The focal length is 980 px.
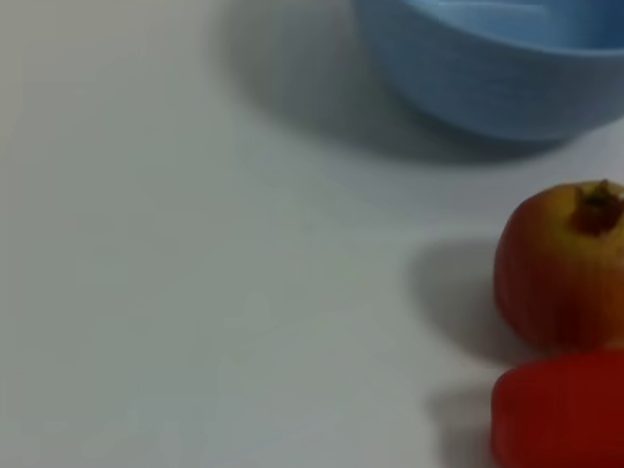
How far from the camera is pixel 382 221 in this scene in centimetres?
49.4

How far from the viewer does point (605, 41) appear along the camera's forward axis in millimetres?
557

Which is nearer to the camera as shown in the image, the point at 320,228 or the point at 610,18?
the point at 320,228

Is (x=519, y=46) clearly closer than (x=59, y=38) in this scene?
Yes

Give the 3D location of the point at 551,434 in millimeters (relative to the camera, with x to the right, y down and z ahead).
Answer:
(87, 73, 364)

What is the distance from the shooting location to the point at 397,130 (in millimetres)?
543

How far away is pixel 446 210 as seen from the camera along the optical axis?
0.51m

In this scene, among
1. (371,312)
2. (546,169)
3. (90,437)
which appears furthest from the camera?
(546,169)

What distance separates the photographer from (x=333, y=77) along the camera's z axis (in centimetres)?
56.9

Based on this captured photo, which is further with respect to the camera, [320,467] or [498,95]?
[498,95]

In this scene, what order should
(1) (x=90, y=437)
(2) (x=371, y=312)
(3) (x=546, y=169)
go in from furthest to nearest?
1. (3) (x=546, y=169)
2. (2) (x=371, y=312)
3. (1) (x=90, y=437)

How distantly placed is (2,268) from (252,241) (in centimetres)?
11.8

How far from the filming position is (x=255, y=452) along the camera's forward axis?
1.296 feet

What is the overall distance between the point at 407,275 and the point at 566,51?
0.12m

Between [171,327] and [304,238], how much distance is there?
0.09 metres

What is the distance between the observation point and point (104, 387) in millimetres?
407

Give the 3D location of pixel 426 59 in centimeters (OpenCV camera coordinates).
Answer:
(5.2, -8.0, 46.6)

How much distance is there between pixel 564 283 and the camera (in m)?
0.40

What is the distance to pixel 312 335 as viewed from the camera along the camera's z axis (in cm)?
44.0

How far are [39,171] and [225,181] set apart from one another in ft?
0.31

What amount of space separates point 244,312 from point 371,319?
0.06 m

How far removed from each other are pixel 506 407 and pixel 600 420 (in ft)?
0.11

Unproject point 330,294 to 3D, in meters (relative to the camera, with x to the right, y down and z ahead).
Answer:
(0.009, 0.028, 0.458)
